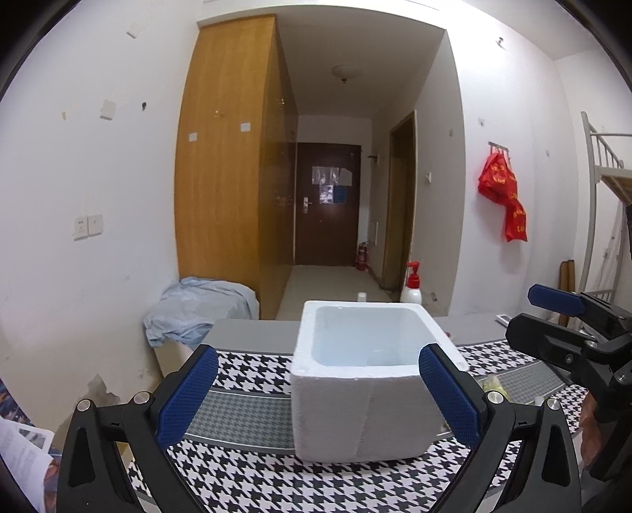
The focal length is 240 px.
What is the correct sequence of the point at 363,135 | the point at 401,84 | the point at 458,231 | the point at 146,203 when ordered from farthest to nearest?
the point at 363,135
the point at 401,84
the point at 458,231
the point at 146,203

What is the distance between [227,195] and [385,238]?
209.7 cm

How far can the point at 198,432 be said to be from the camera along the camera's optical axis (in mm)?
269

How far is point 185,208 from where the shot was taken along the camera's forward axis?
4.473 feet

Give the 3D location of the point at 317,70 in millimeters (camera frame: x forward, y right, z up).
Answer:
(1941, -7, 2208)

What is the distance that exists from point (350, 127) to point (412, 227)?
2.41m

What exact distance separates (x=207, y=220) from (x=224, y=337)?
1.09 m

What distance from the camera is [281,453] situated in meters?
0.26

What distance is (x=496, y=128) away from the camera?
1.11 meters

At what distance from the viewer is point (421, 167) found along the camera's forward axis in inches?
72.93

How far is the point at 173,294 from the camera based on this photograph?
129.3 cm

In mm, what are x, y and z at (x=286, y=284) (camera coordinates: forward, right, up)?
(3075, -399, -124)

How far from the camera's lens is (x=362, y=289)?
306.2 cm

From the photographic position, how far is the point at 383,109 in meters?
2.76

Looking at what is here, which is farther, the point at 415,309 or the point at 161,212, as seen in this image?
the point at 161,212

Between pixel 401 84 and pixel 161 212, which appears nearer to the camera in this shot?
pixel 161 212

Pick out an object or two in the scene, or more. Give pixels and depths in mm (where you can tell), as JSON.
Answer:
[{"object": "houndstooth cloth", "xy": [253, 482]}, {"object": "white foam box", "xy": [367, 410], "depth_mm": 207}]

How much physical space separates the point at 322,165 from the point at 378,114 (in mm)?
1257
